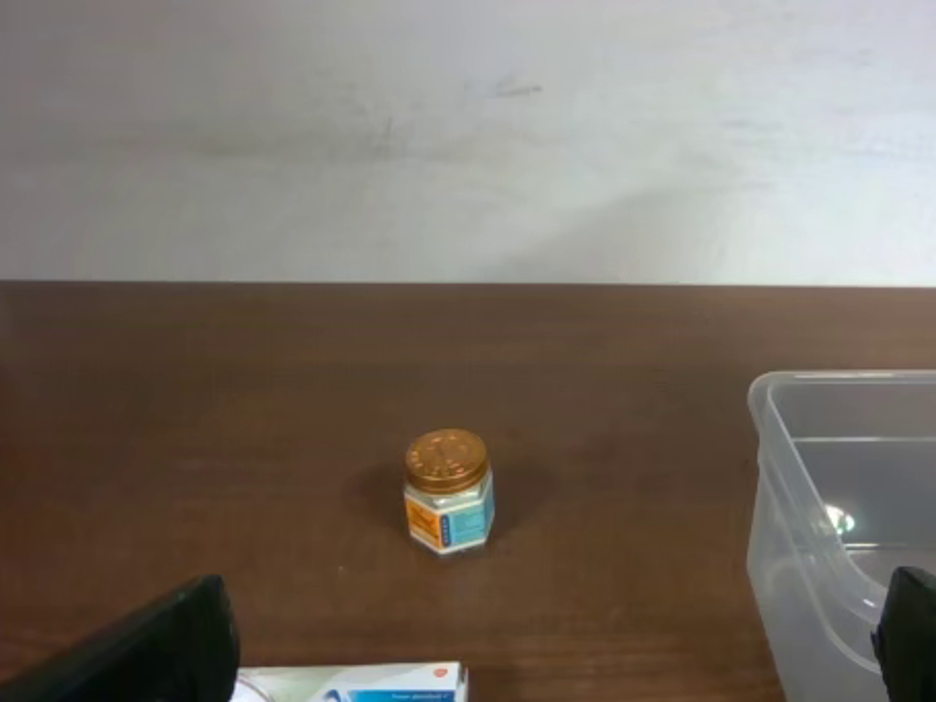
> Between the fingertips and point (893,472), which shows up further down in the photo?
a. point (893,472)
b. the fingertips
b
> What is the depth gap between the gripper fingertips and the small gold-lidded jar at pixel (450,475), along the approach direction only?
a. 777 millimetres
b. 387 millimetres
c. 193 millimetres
c
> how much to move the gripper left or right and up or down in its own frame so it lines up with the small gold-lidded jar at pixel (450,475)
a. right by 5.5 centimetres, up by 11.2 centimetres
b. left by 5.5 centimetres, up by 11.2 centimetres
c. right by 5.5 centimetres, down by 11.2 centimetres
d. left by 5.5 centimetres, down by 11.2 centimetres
d
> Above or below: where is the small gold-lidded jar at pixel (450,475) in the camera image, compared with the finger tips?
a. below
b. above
b
